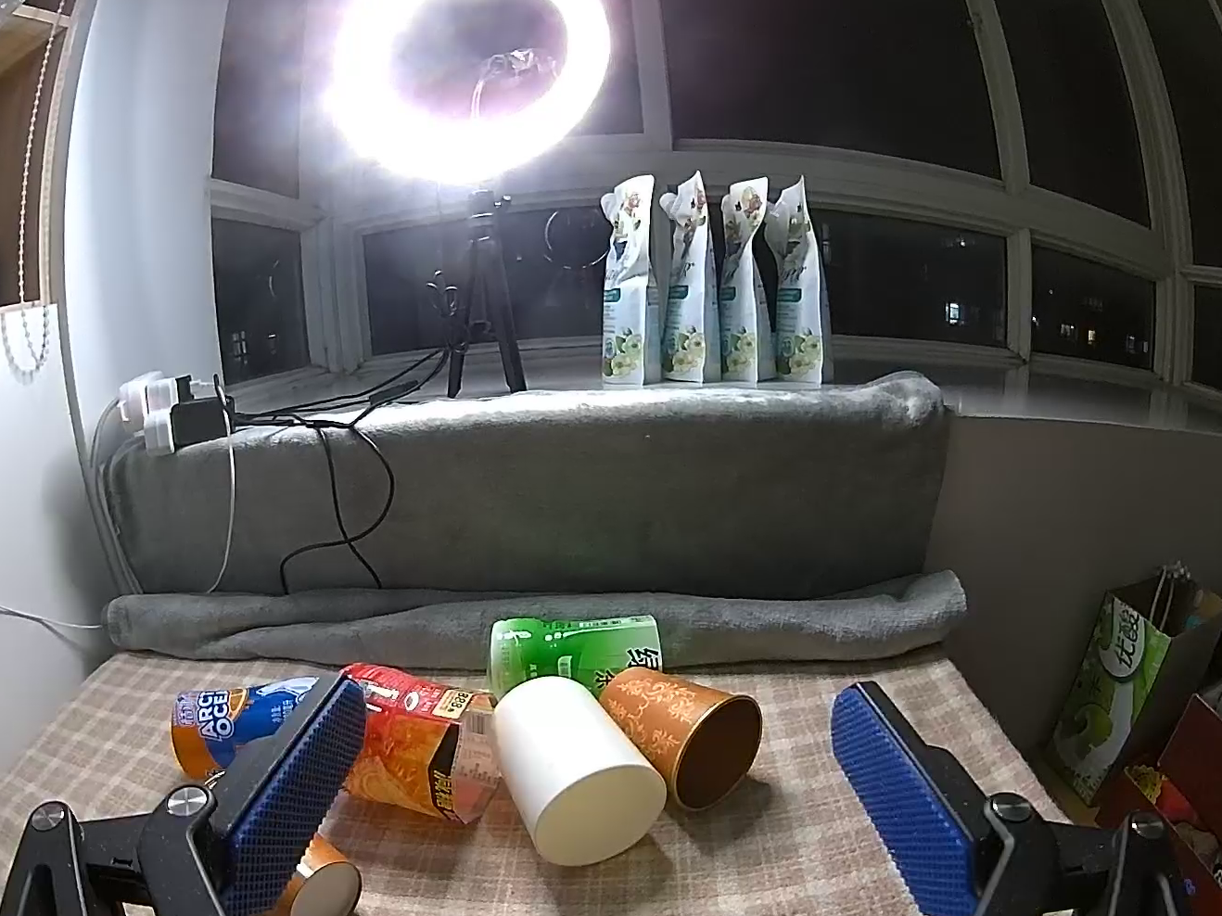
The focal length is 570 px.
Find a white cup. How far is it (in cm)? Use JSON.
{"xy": [576, 778], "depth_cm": 24.9}
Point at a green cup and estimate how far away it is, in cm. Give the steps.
Pixel: (576, 653)
Endpoints: (487, 659), (661, 656)
Span in pixels = sqrt((661 - 487)^2 + (659 - 656)^2) = 174 px
True span ≈ 11.8 cm
Depth = focal length * true span / span in pixels = 570 * 11.8 / 174 = 38.7 cm
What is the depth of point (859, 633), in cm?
40.5
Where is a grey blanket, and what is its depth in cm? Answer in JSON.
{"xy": [444, 625], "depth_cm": 44.7}
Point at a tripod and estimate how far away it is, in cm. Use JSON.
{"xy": [481, 283], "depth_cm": 48.7}
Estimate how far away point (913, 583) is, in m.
0.439
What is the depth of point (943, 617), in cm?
39.3
